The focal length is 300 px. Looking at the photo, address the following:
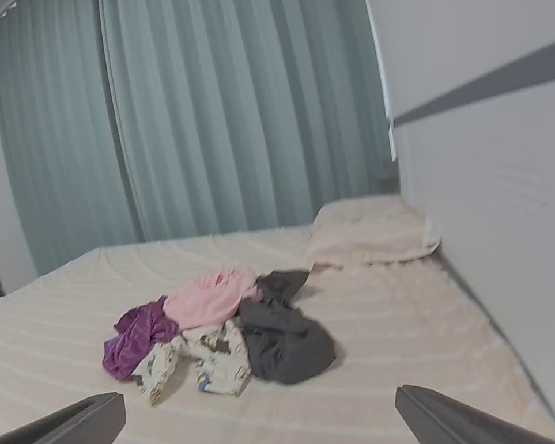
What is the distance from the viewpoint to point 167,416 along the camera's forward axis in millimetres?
412

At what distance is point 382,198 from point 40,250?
3029 millimetres

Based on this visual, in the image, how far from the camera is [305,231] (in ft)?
4.673

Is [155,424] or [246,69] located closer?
[155,424]

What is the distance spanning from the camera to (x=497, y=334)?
449mm

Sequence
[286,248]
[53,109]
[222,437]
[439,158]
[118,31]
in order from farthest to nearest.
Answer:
[53,109] → [118,31] → [286,248] → [439,158] → [222,437]

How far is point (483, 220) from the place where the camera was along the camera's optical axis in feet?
1.699

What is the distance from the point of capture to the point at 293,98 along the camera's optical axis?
1.689 m

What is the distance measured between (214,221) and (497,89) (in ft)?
5.673

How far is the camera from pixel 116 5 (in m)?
1.714

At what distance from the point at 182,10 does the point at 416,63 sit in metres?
1.565

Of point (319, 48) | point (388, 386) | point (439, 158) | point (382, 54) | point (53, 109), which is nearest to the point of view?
point (388, 386)

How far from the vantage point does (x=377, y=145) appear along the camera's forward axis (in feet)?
5.623

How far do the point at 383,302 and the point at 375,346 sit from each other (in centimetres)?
16.8

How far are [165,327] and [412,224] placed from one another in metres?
0.767

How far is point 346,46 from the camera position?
157.6 cm

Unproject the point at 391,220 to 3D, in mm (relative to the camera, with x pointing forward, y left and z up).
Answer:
(942, -368, 7)

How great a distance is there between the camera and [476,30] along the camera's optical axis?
43.6 cm

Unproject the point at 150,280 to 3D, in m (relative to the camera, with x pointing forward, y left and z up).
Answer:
(1.085, 0.497, -0.224)

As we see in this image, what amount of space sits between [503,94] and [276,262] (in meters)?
0.834

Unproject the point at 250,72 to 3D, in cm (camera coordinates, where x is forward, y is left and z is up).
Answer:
(167.4, 14.5, 89.0)

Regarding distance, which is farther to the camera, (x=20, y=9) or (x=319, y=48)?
(x=20, y=9)

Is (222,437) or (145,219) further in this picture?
(145,219)
